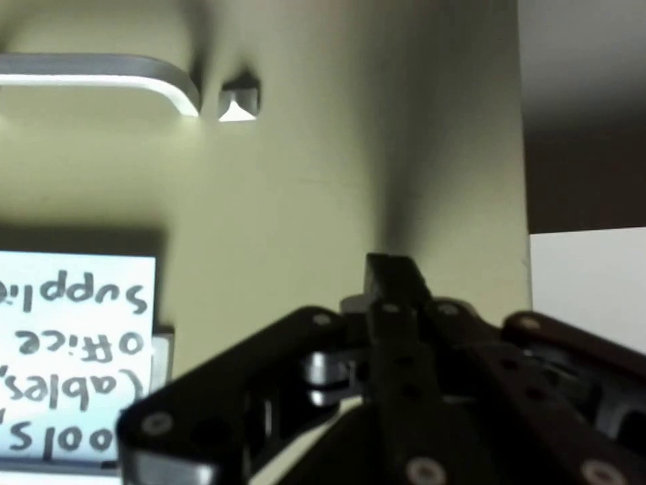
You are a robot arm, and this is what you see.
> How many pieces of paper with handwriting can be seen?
Just one
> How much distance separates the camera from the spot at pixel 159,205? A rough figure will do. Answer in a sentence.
The range from the camera to the spot at pixel 159,205 is 22 cm.
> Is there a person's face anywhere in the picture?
No, there is no face in view.
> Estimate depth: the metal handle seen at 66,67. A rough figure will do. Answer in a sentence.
The distance between the lens and the metal handle seen at 66,67 is 19 cm.
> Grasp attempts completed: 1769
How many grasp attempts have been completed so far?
1769 grasp attempts
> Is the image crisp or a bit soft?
A bit soft and grainy
